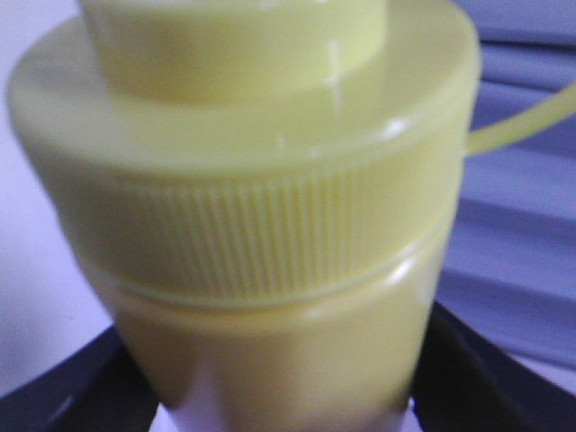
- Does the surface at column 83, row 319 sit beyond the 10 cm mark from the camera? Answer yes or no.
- Yes.
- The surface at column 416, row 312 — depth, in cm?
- That's 8.3 cm.
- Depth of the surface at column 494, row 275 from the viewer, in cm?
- Approximately 89.6 cm.
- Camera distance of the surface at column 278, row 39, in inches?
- I'd say 2.6 in.
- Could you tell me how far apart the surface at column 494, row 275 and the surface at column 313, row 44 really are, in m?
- Close to 0.937 m.
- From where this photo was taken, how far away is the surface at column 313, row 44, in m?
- That's 0.073 m.
